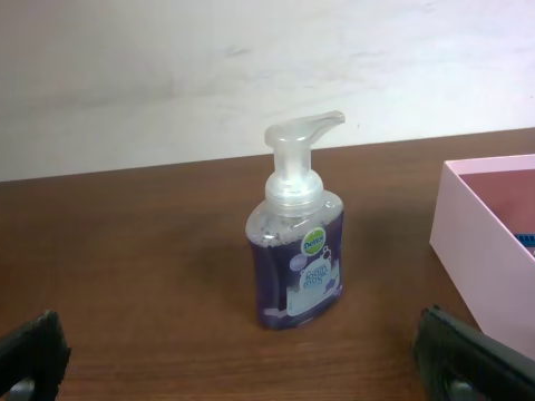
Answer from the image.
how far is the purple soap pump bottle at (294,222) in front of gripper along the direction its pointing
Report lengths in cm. 15.2 cm
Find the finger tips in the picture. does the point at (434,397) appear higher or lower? lower
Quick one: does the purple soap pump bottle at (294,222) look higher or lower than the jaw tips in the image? higher
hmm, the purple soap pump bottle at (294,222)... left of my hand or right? right
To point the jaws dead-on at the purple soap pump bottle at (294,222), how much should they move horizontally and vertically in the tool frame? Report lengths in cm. 3.7 cm to the right, 5.3 cm down
